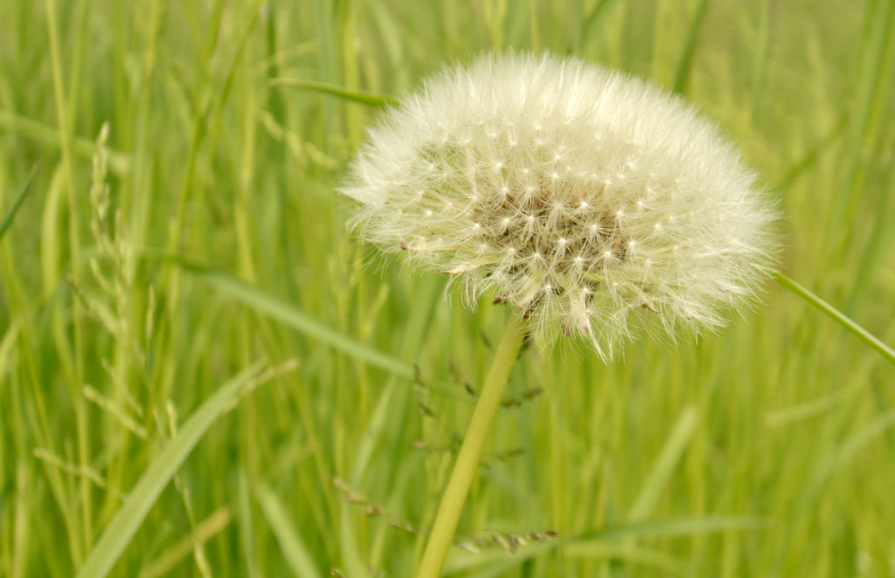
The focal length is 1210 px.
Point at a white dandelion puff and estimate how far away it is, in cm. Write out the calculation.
Pixel: (566, 196)
Opposite edges: (363, 147), (771, 251)
Size in the image = √((771 - 363)² + (251 - 147)²) = 421 px
True size ≈ 4.9 cm
Distance from the camera = focal length × true size / size in the image = 1210 × 4.9 / 421 = 14.1 cm
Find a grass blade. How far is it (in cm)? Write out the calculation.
Pixel: (298, 319)
Opposite edges: (178, 260), (412, 375)
Size in the image = √((412 - 178)² + (375 - 260)²) = 261 px
True size ≈ 3.4 cm
Distance from the camera = focal length × true size / size in the image = 1210 × 3.4 / 261 = 15.8 cm
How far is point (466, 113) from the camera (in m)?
0.144
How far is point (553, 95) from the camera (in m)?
0.145
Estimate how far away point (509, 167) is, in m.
0.140
